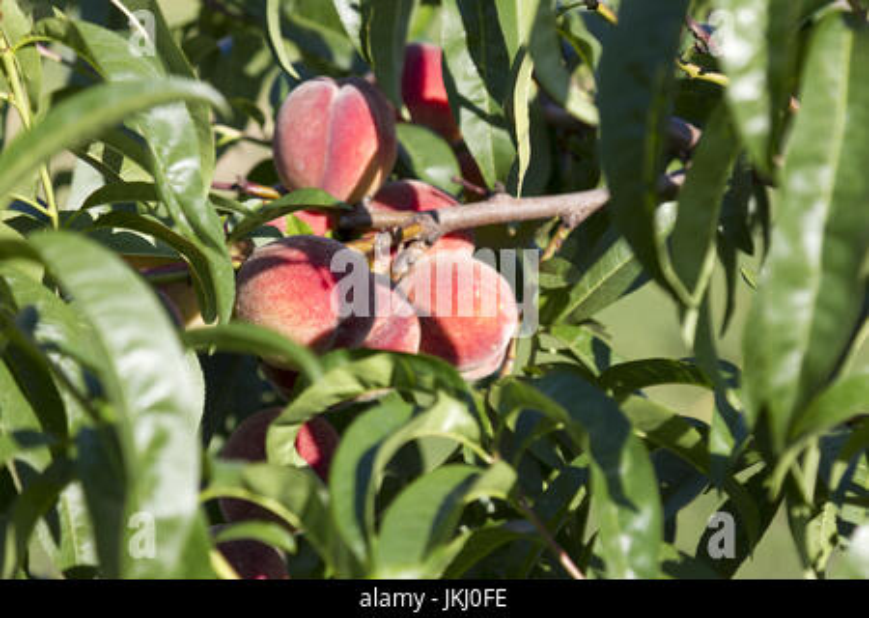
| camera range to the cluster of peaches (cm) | 70 |
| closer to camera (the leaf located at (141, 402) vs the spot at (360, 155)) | leaf located at (141, 402) |
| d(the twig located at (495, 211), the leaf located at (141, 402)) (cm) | 30 |
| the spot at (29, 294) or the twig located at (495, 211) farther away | twig located at (495, 211) |
